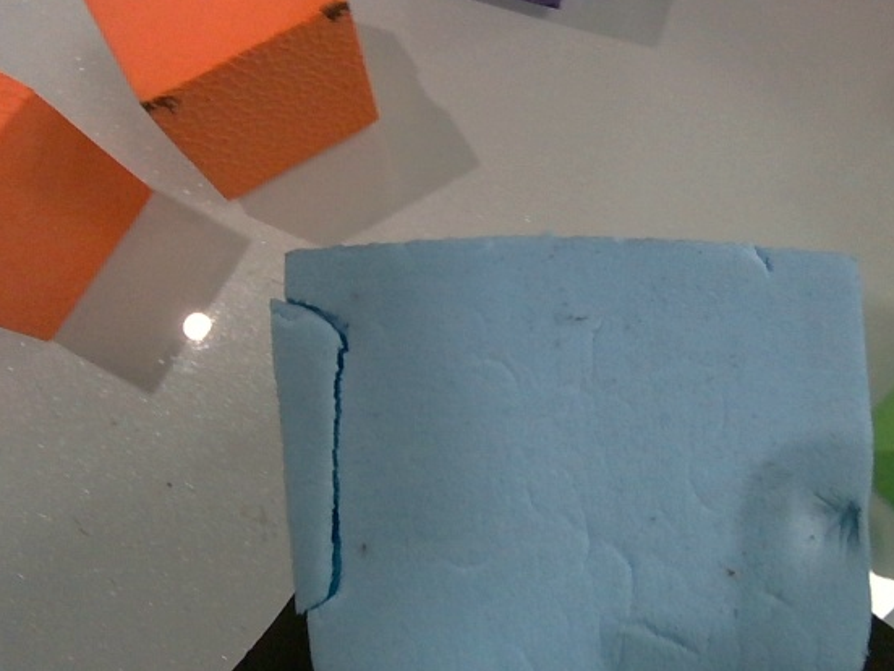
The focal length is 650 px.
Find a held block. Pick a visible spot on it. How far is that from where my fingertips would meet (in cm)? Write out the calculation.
Where the fingertips would meet: at (519, 459), depth: about 10.2 cm
Held block: at (593, 475), depth: about 6.1 cm
Ahead = object depth - fingertip depth = 6.1 - 10.2 = -4.1 cm
Right of the fingertips: about 0.3 cm
Down from the fingertips: about -0.7 cm
Distance = sqrt(ahead^2 + right^2 + down^2) = sqrt((-4.1)^2 + 0.3^2 + (-0.7)^2) = 4.2 cm
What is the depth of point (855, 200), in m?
0.219
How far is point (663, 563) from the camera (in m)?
0.061
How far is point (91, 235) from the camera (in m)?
0.203
